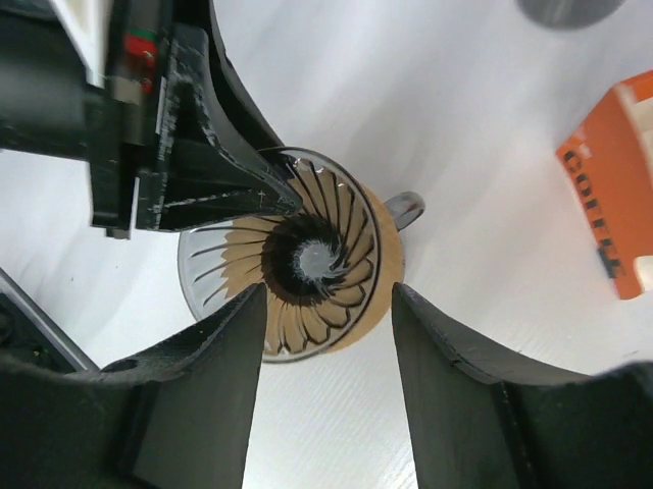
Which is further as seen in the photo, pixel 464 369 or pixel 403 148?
pixel 403 148

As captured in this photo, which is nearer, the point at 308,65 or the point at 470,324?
the point at 470,324

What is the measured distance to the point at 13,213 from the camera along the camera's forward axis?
17.85 inches

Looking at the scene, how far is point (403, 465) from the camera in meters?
0.33

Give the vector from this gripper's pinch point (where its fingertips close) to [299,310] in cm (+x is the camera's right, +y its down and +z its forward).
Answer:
(-1.8, 2.1, 8.9)

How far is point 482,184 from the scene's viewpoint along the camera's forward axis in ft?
1.09

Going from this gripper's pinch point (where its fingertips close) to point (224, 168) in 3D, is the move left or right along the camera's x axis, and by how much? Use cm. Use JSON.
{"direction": "left", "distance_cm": 4.6}

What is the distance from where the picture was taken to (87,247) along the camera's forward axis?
0.42 metres

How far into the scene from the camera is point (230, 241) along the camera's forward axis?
0.25 meters

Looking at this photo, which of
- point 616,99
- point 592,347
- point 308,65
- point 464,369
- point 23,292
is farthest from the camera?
point 23,292

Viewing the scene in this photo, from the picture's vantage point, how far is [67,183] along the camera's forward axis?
43.8 centimetres

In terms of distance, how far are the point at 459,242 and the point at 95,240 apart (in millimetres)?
370

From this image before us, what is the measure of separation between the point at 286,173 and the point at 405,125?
17.1cm

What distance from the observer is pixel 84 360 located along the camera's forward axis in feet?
1.35

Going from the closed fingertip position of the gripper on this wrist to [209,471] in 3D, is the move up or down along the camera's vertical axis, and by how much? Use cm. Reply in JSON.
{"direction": "down", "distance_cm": 2.9}

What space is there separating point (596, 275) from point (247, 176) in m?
0.28

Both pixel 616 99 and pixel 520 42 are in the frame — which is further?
pixel 520 42

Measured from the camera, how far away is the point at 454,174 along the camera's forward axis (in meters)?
0.34

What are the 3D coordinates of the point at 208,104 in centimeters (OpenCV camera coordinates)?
(-4.3, -5.0, 13.8)

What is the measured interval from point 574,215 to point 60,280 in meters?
0.51

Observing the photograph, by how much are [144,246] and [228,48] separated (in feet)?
0.72

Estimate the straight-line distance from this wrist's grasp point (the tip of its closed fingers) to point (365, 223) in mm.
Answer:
68

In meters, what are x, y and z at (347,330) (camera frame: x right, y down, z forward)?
(0.008, 0.041, 0.195)

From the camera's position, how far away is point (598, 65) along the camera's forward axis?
0.32m

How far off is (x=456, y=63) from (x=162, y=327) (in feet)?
1.21

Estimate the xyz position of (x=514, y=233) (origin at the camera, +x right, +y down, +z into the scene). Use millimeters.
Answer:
(149, -11, 323)

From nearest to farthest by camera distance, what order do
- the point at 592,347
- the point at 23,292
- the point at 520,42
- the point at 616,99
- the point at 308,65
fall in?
the point at 616,99 < the point at 592,347 < the point at 520,42 < the point at 308,65 < the point at 23,292
